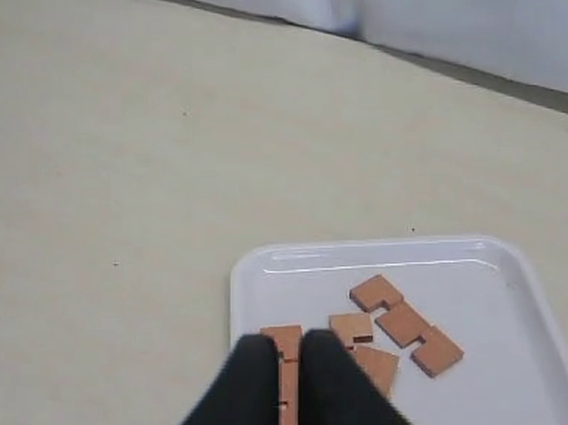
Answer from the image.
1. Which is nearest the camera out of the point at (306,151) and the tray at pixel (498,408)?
the tray at pixel (498,408)
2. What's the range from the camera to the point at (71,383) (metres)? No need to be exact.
0.42 m
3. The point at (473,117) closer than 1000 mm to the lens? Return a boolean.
true
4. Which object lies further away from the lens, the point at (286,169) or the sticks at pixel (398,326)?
the point at (286,169)
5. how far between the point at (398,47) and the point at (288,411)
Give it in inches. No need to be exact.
15 in
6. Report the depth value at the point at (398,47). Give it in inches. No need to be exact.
26 in
